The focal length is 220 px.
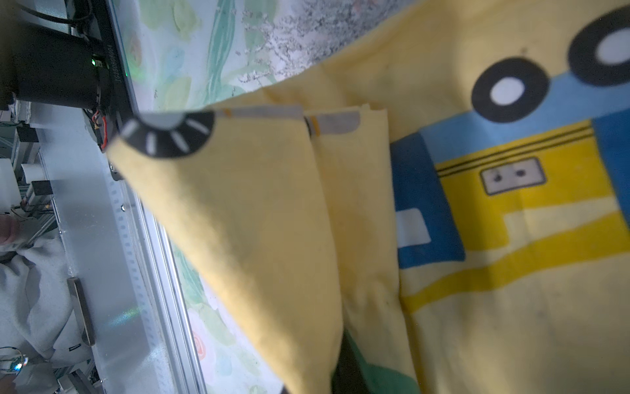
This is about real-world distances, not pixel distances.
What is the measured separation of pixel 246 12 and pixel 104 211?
35.4 centimetres

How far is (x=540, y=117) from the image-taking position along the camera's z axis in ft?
0.236

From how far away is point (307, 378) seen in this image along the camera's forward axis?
6.1cm

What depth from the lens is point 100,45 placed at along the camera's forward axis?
21.7 cm

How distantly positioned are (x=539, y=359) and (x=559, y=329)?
13 mm

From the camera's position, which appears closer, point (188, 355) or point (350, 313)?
point (350, 313)

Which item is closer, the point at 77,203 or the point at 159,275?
the point at 159,275

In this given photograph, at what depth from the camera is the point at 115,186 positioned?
286 millimetres

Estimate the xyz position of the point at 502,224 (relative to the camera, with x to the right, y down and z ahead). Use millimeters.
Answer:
(69, 7, 82)

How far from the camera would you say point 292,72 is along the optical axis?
0.121 meters

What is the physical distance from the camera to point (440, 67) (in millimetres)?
83

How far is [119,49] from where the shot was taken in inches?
8.71

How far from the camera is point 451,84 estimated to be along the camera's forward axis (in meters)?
0.083

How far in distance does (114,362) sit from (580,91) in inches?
28.23

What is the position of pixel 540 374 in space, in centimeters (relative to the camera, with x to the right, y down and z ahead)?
(8.3, 6.0, 8.2)

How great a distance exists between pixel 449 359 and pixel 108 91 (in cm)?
34.6

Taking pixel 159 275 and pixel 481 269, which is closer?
pixel 481 269

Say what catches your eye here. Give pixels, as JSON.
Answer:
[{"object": "layers", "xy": [340, 204]}]
